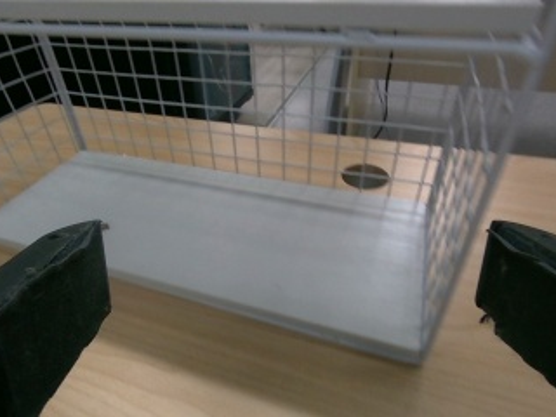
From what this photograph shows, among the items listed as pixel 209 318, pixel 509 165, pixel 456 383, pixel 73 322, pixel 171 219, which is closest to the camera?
pixel 73 322

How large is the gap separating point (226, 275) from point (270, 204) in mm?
92

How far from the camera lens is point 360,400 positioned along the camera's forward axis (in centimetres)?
22.2

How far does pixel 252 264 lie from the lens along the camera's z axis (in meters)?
0.295

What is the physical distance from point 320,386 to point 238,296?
81 mm

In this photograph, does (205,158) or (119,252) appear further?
(205,158)

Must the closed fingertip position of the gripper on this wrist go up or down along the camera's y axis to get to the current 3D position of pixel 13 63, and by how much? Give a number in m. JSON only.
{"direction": "up", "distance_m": 0.340}

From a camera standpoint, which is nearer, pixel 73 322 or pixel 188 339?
pixel 73 322

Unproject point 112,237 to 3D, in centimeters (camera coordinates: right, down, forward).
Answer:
(-14.7, 2.5, 32.7)

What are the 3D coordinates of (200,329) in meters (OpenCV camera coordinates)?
(-0.055, 0.085, 0.263)

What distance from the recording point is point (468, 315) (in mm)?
266

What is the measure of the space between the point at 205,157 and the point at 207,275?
0.201m

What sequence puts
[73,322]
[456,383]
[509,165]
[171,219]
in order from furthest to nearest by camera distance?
[509,165], [171,219], [456,383], [73,322]

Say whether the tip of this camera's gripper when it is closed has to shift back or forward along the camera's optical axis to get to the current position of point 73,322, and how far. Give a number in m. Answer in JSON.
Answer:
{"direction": "back", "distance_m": 0.041}

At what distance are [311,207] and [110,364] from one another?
0.204 m

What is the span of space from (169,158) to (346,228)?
24.2 centimetres

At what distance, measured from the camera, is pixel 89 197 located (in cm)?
37.6

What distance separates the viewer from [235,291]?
0.900 ft

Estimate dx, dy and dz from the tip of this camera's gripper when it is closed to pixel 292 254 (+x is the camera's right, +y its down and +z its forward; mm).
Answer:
(8, 30, 189)

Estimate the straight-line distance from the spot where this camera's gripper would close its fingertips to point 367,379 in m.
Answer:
0.162

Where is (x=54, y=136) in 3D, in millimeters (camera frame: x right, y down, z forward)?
(-315, -102, 515)

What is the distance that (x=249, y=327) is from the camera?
0.863 ft

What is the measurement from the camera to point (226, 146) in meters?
0.470

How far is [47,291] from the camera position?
6.3 cm

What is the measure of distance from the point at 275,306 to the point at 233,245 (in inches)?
2.82

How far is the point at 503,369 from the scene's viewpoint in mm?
235

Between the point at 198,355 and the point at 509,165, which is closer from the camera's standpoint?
the point at 198,355
